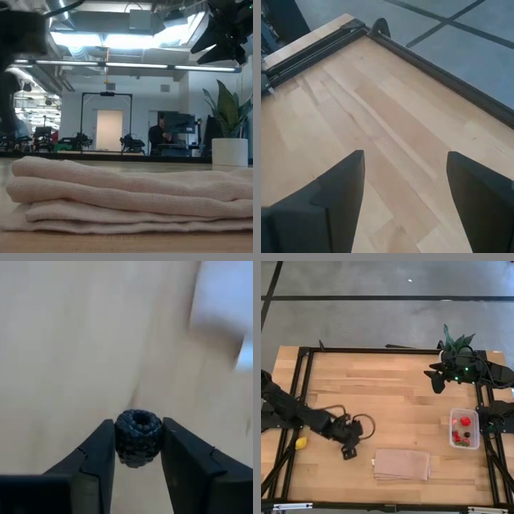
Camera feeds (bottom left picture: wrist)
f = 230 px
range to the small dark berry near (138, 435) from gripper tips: 12 mm.
